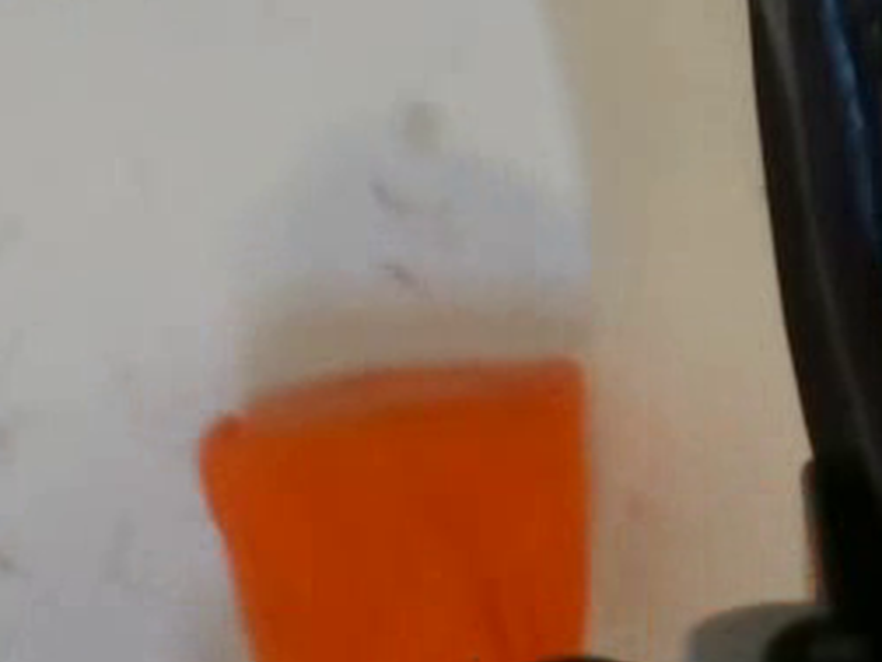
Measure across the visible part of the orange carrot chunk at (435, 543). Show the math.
Physical size ≈ 5.3 cm
Endpoints: (232, 564), (587, 528)
Apparent size = √((587 - 232)² + (564 - 528)²) = 357 px
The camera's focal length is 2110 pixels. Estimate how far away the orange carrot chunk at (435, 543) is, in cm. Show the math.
Depth = focal length × physical size / apparent size = 2110 × 5.3 / 357 = 31.3 cm
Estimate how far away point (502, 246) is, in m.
0.359
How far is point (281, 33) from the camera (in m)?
0.365
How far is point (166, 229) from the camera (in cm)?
36.4
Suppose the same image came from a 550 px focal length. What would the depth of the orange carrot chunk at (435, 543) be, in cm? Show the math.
Depth = focal length × physical size / apparent size = 550 × 5.3 / 357 = 8.2 cm
